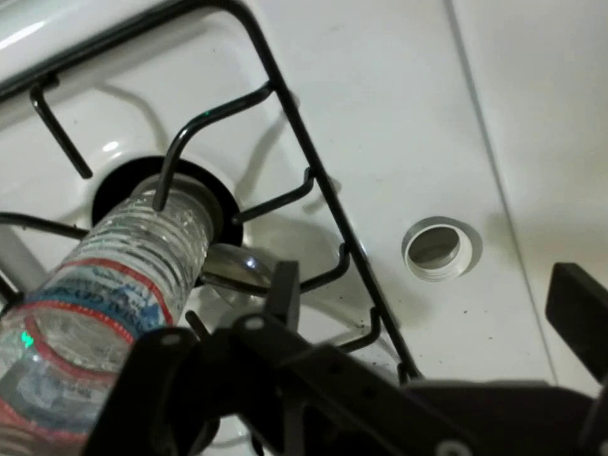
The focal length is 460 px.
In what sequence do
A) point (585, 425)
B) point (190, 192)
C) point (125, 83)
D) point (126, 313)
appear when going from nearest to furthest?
1. point (585, 425)
2. point (126, 313)
3. point (125, 83)
4. point (190, 192)

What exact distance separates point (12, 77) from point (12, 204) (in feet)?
0.314

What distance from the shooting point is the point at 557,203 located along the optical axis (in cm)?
29.1

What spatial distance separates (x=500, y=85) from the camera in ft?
0.863

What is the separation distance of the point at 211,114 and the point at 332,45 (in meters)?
0.077

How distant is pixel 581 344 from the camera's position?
0.436 feet

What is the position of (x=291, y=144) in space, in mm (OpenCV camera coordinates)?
(-8, -54, 305)

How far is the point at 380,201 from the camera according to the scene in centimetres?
29.7

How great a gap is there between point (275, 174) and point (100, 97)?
117mm

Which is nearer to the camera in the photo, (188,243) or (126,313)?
(126,313)

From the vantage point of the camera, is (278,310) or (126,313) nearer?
(278,310)

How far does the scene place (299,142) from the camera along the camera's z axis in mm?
285

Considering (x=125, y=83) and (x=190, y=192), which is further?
(x=190, y=192)

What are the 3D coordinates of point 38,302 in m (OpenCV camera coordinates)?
(-0.100, 0.028, 0.184)

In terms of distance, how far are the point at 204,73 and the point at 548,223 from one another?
240mm

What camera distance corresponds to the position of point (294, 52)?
26.1 centimetres

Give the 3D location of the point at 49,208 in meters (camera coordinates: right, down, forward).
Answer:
(-0.173, -0.013, 0.331)

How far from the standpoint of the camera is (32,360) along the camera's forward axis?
17.6 cm

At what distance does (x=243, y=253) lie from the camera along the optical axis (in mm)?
326

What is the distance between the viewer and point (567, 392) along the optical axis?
0.298 feet

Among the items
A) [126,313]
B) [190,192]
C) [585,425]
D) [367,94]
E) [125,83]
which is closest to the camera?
[585,425]

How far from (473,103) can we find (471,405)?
222mm

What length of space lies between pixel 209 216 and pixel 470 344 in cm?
21.5
